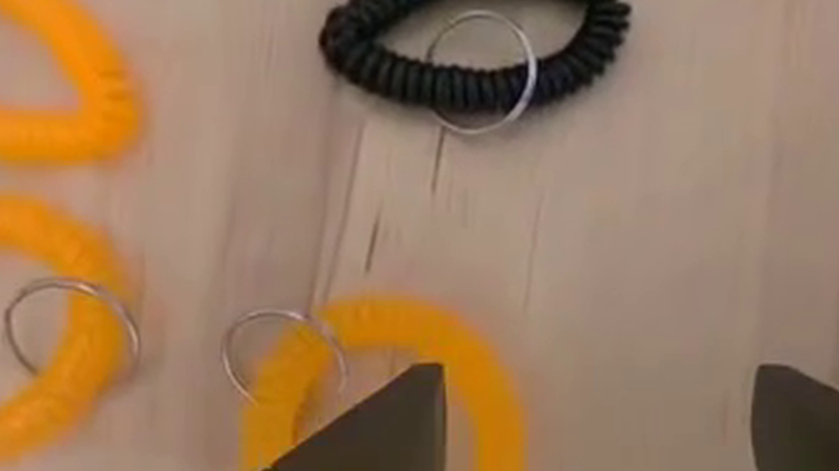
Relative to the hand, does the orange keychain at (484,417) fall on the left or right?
left
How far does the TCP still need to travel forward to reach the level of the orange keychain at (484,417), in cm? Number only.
4.6
